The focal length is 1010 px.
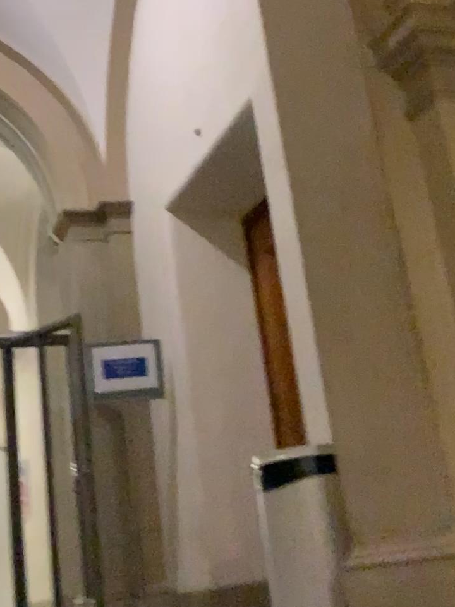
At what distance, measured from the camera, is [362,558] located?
3.69 metres

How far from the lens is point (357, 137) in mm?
3666

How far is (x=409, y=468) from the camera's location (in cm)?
342

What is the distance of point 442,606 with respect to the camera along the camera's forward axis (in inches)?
127

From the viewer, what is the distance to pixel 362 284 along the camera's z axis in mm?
3663

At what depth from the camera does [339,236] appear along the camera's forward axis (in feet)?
12.5

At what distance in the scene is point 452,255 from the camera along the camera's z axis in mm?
3389
